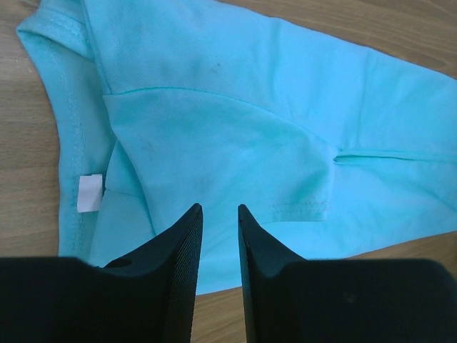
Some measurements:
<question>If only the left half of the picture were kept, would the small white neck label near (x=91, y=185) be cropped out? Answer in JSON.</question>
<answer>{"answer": "no"}</answer>
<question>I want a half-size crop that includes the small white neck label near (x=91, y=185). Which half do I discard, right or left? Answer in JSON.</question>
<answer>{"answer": "right"}</answer>
